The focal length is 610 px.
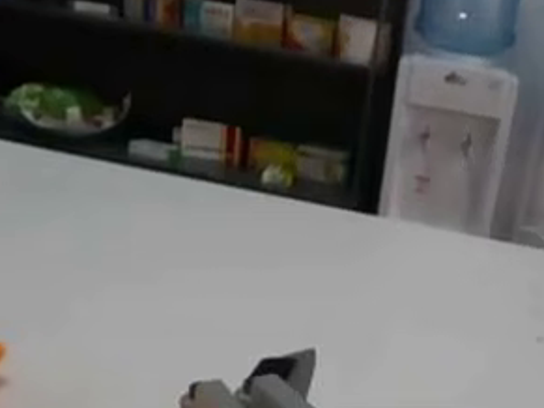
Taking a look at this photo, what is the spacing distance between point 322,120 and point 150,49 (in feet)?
1.93

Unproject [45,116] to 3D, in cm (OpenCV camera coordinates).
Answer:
(-64.1, -25.2, 197.8)

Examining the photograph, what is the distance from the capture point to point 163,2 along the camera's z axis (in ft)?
6.40

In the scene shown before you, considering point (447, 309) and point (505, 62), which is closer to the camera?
point (447, 309)

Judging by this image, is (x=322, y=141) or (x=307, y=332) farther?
(x=322, y=141)

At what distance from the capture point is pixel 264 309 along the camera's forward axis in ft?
1.49

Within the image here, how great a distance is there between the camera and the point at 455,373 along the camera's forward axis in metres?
0.39

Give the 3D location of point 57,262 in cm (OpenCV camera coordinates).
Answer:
(-15.8, 4.5, 51.0)

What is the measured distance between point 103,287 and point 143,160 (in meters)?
1.46

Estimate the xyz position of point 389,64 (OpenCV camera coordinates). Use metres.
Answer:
(0.345, -0.405, 1.762)

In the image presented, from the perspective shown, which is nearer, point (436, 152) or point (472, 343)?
point (472, 343)

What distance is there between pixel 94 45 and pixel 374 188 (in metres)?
1.01

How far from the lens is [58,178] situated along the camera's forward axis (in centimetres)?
69.3

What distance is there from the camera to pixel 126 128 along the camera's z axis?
2157mm

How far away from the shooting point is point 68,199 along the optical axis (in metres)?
0.64

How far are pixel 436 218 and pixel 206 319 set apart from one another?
1.24 meters

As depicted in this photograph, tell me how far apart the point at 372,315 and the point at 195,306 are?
129 mm

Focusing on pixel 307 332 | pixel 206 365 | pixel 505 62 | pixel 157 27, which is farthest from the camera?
pixel 157 27

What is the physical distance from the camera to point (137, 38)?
2066 millimetres

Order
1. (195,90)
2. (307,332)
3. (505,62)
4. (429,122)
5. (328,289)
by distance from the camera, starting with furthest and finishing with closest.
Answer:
(195,90)
(505,62)
(429,122)
(328,289)
(307,332)

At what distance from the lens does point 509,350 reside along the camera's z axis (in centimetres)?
41.3

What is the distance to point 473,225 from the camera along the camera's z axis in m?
1.54

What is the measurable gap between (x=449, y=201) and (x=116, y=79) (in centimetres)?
117.6
